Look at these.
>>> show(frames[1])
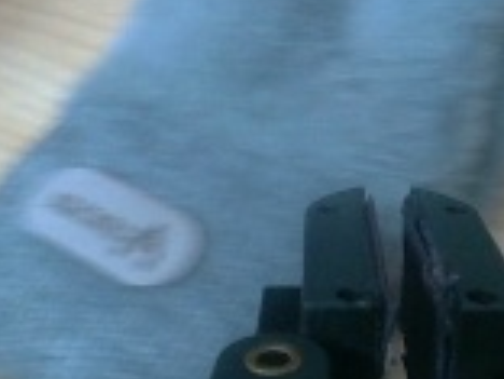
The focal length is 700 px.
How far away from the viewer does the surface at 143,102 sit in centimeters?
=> 16.8cm
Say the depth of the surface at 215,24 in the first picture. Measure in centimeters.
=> 16.8cm
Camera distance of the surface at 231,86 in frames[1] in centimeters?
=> 16.2cm
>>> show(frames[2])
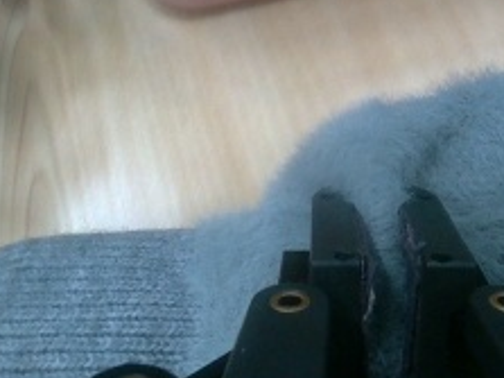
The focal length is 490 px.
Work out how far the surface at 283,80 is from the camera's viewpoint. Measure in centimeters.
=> 23.1cm
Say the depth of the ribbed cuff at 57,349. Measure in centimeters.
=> 10.2cm
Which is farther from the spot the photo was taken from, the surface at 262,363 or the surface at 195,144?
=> the surface at 195,144
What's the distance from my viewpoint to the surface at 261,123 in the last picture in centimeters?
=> 22.1cm
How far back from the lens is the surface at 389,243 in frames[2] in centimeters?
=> 9.6cm
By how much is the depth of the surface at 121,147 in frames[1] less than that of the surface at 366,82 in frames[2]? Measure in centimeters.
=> 6.2cm
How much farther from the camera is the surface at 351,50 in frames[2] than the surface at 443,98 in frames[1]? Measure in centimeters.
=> 10.0cm
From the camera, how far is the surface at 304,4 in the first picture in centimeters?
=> 15.9cm
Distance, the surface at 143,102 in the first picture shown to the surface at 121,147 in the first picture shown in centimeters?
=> 1.3cm
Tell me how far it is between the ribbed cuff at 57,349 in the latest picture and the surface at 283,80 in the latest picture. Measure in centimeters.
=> 16.2cm
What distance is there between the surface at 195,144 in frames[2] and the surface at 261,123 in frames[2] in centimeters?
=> 3.0cm
